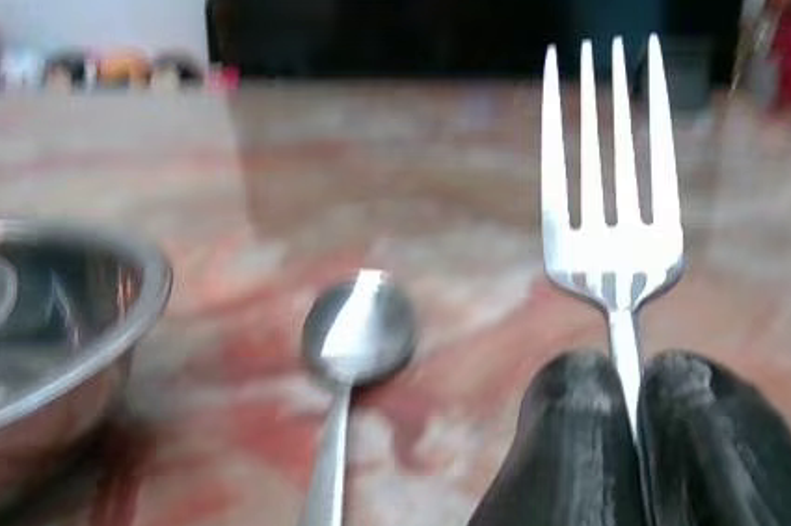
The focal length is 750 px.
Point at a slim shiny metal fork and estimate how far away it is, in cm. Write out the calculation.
Position in the image: (618, 264)
Edges: (545, 242), (682, 234)
Span in pixels = sqrt((682 - 545)**2 + (242 - 234)**2) = 137 px
True span ~ 2.3 cm
Distance from the camera = focal length * true span / span in pixels = 750 * 2.3 / 137 = 12.6 cm
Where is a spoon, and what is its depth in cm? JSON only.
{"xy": [358, 331], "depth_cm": 26.7}
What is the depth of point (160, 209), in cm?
49.0
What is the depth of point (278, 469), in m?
0.223
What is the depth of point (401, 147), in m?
0.673
